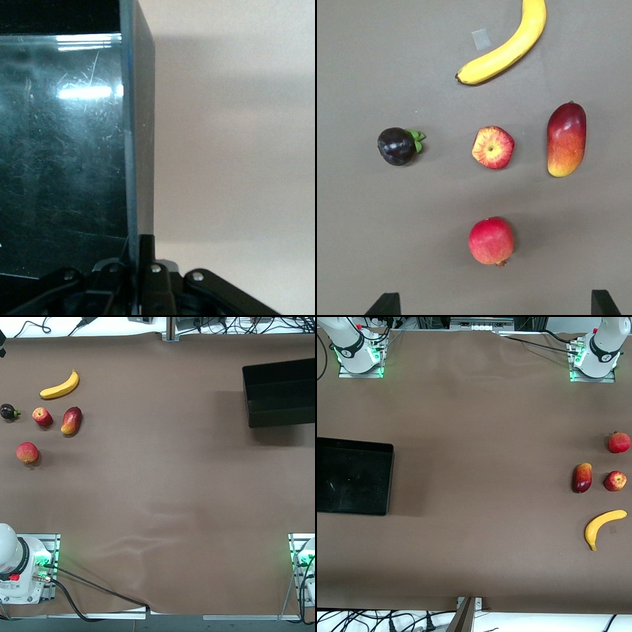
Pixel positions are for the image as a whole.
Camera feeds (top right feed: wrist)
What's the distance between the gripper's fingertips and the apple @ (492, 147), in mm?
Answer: Distance is 360 mm.
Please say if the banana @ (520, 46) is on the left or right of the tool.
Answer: Going by the photo, right.
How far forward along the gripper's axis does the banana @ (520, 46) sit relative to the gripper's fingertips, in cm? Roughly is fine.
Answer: The banana @ (520, 46): 36 cm.
